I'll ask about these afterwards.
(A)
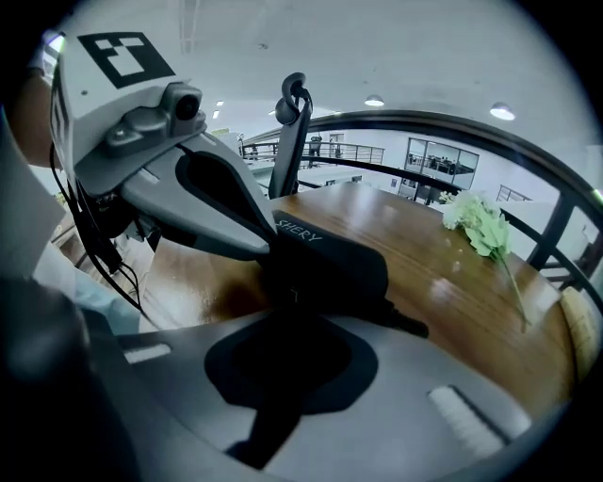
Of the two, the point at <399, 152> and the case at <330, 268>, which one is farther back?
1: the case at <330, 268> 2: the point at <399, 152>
2
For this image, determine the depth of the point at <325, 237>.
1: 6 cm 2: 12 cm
2
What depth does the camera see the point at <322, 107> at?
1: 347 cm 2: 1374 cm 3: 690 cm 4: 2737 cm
1
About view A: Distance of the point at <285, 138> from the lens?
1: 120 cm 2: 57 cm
2
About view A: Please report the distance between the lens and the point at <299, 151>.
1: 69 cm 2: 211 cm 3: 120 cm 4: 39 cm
4
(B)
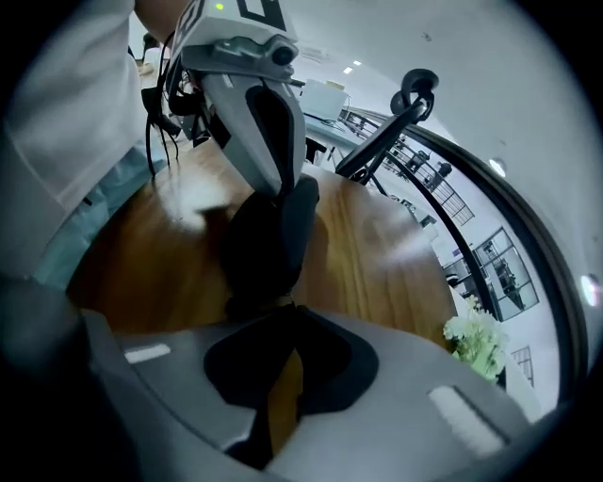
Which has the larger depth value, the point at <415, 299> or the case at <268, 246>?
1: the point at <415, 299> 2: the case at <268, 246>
1
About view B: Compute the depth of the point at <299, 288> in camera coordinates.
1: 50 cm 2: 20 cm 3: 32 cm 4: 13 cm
4
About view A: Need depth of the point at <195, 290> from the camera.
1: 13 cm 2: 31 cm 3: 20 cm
1
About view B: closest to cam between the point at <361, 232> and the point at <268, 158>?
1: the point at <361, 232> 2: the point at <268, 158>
2
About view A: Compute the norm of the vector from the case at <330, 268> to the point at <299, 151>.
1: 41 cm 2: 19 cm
1
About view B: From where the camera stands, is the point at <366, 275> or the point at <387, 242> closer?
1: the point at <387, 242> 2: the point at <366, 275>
2
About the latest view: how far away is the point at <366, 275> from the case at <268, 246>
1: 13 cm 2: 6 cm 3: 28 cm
1
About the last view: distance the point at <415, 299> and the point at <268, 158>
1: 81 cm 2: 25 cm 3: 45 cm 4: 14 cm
2
